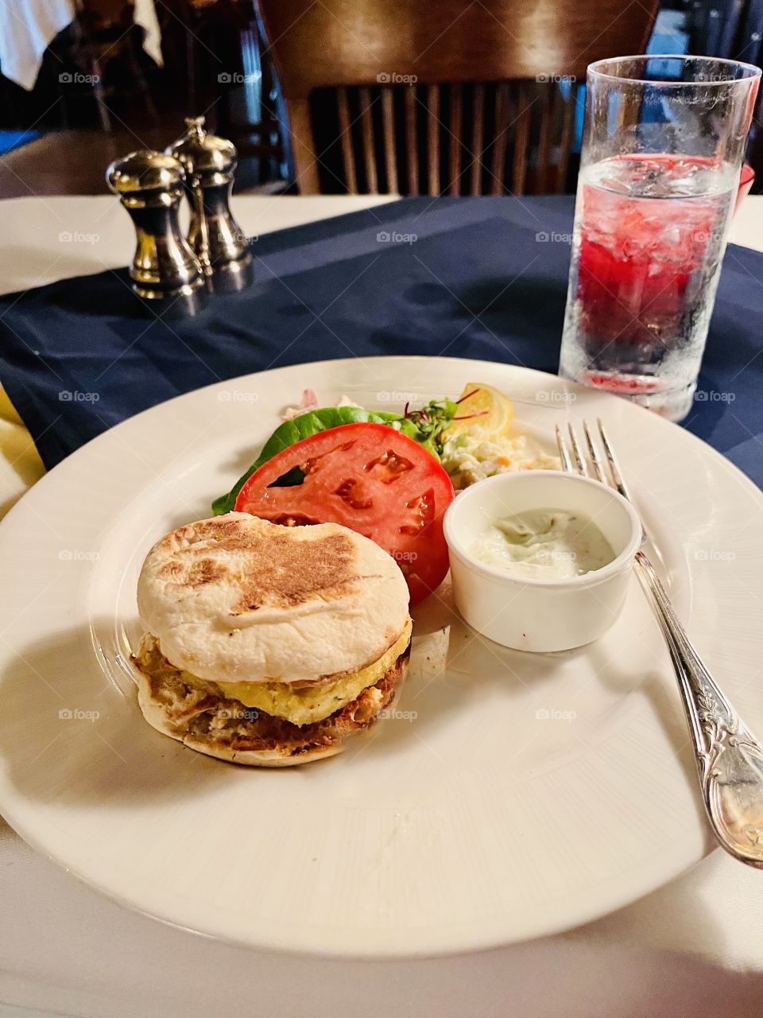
Q1. Please tell me whether the sandwich filling or the tomato slice is farther from the camera.
A1. the tomato slice

Q2. Before I do anything, I need to know how wide the lemon wedge is. Measure in centimeters.
A2. approximately 3.2 cm

Q3. Can I get the width of the white ramekin? Measure in centimeters.
A3. approximately 6.5 cm

Q4. camera to the pepper grinder at (213, 207) distance pls
Measure in centimeters.
A4. approximately 62.8 cm

Q5. Which one is less deep in the scene, the green lettuce leaf at (301, 433) or the white ramekin?
A5. the white ramekin

